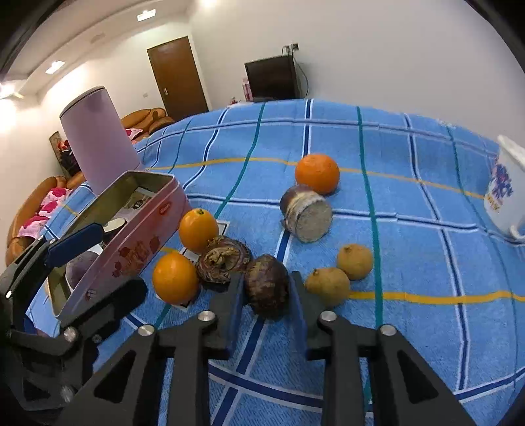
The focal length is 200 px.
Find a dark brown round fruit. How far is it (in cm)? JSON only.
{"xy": [267, 285], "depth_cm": 10.7}
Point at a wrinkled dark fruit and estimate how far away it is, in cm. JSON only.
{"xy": [224, 261], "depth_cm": 13.5}
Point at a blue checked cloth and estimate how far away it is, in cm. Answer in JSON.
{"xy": [410, 236], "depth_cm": 14.3}
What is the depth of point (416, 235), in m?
0.14
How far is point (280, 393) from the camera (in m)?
0.09
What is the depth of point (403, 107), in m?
0.83
